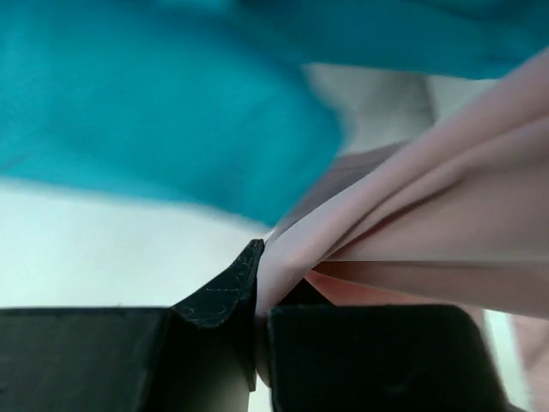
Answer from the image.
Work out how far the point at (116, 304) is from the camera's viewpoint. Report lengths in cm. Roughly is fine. 25
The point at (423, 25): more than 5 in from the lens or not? Yes.
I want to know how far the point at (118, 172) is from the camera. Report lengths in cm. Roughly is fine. 11
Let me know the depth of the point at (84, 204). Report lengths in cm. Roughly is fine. 25
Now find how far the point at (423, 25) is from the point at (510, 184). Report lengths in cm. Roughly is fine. 15
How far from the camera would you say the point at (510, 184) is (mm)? 110
